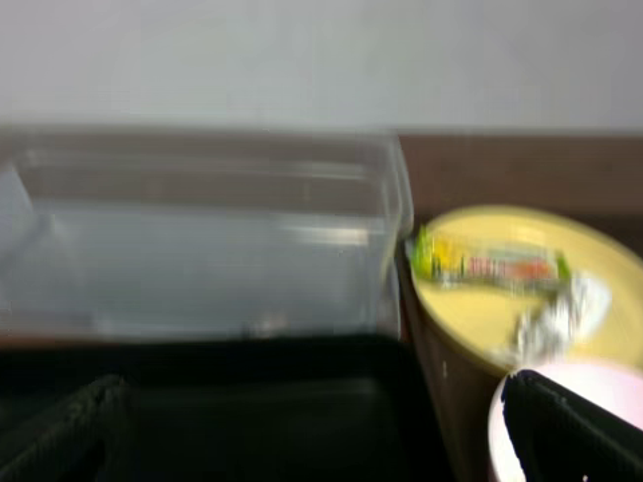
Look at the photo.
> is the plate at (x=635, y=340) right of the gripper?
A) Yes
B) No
A
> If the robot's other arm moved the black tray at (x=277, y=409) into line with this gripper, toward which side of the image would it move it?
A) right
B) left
A
